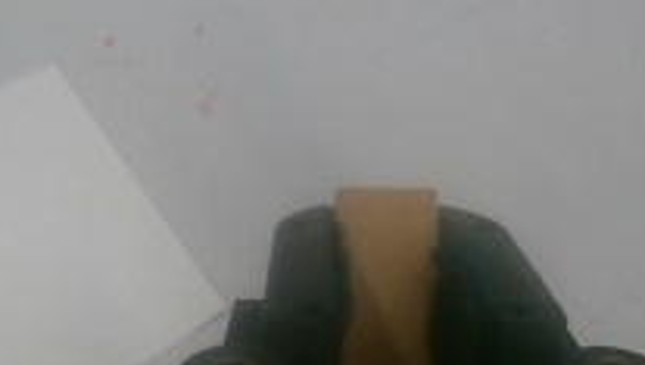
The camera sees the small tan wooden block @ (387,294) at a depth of 0.100 meters.
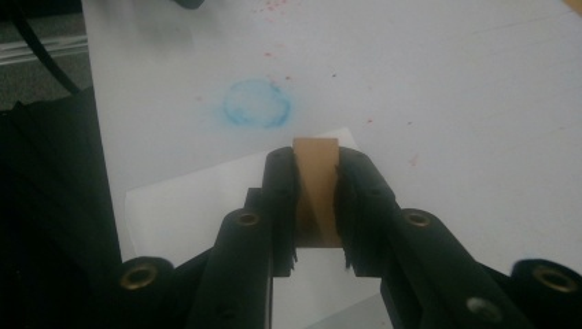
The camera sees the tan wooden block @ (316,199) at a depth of 0.098 meters.
